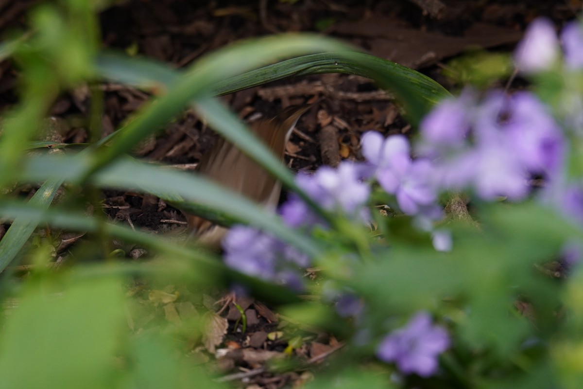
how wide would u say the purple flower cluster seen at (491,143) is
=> 6.5 cm
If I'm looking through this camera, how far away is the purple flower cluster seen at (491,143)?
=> 38.4 cm
